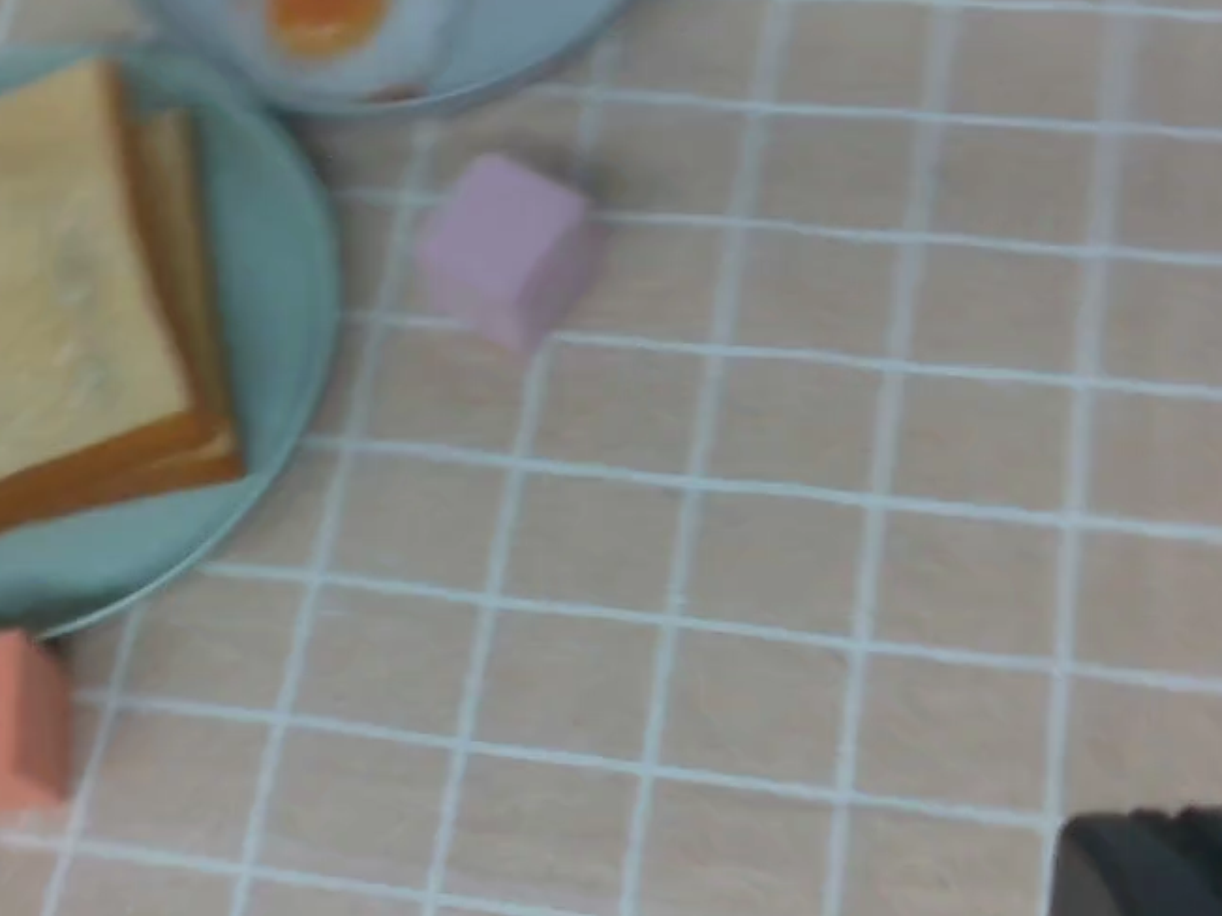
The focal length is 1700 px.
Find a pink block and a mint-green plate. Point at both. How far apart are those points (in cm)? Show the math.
Pink block: at (505, 244), depth: about 44.7 cm
Mint-green plate: at (47, 579), depth: about 46.8 cm
Gap across the image: about 15.4 cm
Depth gap = 46.8 - 44.7 = 2.1 cm
Distance = sqrt(gap across the image^2 + depth gap^2) = sqrt(15.4^2 + 2.1^2) = 15.5 cm
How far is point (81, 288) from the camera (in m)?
0.446
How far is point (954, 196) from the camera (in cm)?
47.0
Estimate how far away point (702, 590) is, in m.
0.439
